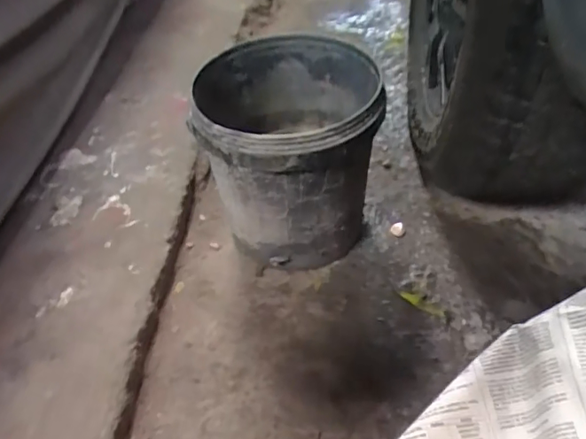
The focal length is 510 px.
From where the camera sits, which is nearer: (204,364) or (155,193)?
(204,364)

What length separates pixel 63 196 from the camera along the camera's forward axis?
100.3cm

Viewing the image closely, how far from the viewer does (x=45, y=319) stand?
81.4 cm

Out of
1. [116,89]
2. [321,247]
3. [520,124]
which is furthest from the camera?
[116,89]

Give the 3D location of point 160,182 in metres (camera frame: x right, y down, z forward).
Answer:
(-0.265, -0.074, 1.016)

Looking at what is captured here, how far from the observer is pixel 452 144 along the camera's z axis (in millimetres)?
782

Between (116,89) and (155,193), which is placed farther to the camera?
(116,89)

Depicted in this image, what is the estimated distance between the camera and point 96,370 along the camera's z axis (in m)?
0.74

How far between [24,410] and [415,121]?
857 millimetres

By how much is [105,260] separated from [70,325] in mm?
133

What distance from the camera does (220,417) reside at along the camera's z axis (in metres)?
0.74

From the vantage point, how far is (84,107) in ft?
3.97

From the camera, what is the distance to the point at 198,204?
104.2 cm

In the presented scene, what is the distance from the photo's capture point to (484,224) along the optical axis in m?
0.98

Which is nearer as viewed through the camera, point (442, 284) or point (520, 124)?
point (520, 124)

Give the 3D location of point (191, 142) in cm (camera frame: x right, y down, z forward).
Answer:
(-21.3, -16.3, 106.5)

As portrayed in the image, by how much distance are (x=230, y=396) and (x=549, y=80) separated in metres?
0.62

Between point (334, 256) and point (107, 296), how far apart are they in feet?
1.30

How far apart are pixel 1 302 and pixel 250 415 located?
459 mm

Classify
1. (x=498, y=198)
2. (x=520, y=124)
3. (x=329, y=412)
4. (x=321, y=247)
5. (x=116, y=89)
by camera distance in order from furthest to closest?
(x=116, y=89) > (x=498, y=198) > (x=321, y=247) > (x=329, y=412) > (x=520, y=124)

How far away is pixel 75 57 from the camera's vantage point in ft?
3.94

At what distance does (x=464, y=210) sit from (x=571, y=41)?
0.50m

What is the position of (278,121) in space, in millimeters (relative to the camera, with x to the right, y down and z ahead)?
(-27, -189, 978)
